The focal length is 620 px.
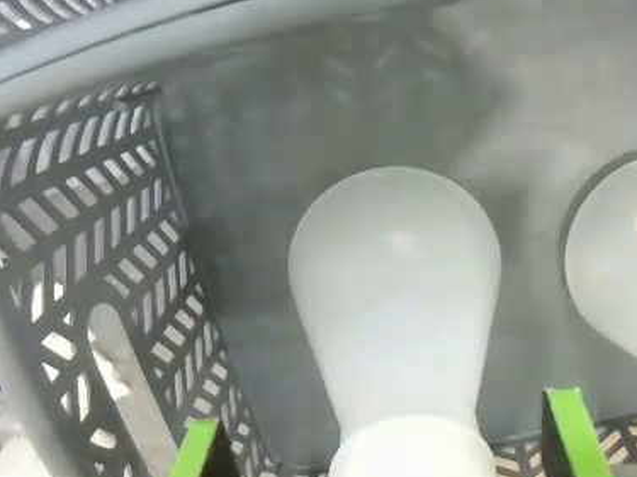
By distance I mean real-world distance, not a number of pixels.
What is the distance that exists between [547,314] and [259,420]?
0.472 ft

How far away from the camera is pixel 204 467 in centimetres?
12.7

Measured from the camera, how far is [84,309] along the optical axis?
176mm

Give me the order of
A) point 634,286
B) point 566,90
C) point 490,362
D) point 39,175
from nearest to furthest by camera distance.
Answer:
point 39,175
point 634,286
point 566,90
point 490,362

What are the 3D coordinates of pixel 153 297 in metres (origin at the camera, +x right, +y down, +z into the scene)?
(-0.060, 0.022, 0.220)

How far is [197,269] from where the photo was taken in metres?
0.263

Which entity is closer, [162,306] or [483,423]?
[162,306]

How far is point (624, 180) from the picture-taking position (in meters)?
0.218

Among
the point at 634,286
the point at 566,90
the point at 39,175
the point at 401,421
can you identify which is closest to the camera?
the point at 401,421

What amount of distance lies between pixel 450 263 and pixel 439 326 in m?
0.033

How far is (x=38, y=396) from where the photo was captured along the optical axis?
0.484 feet

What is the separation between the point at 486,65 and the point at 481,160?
0.037 metres

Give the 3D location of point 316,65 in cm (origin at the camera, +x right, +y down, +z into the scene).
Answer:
(-0.1, -6.6, 22.8)

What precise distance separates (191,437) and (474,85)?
0.163 m

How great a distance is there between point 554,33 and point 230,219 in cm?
15.0

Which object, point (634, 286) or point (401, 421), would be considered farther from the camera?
point (634, 286)

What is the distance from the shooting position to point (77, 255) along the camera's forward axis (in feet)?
0.581

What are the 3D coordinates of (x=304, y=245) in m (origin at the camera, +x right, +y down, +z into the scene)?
(-0.005, 0.003, 0.231)

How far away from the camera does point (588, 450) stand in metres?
0.111

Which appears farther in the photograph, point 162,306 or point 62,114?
point 162,306

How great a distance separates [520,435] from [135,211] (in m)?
0.205

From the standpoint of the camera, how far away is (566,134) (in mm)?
227

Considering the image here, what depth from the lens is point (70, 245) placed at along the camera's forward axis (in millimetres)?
174
